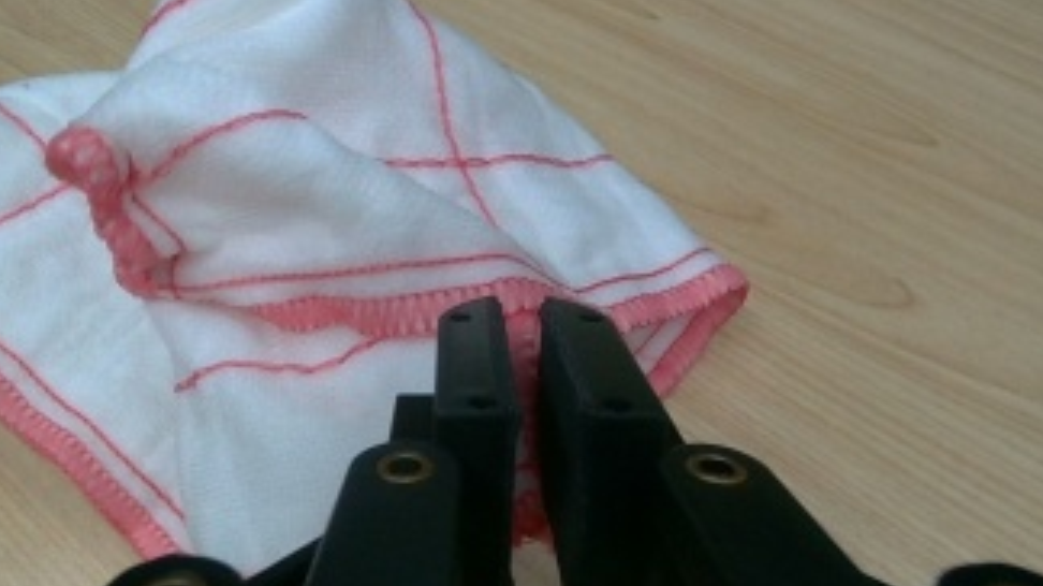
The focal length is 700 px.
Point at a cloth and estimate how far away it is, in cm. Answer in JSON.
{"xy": [172, 239], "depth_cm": 12.8}
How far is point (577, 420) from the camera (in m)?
0.08
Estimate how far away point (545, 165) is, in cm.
17.4
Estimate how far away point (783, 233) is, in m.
0.19
